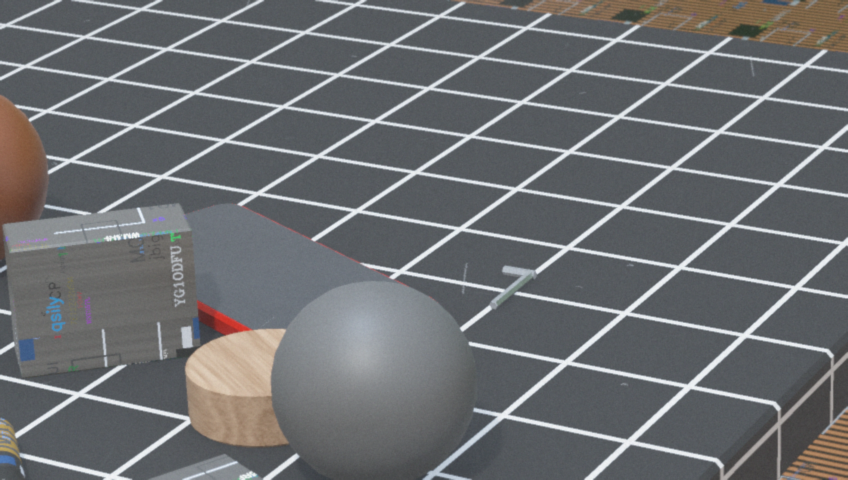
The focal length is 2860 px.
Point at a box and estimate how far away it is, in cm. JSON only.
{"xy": [102, 290], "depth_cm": 101.2}
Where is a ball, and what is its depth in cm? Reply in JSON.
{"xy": [373, 383], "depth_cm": 88.9}
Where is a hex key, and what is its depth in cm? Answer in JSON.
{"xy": [515, 286], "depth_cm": 107.1}
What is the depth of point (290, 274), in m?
1.076
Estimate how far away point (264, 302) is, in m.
1.052
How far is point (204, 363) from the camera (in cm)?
97.4
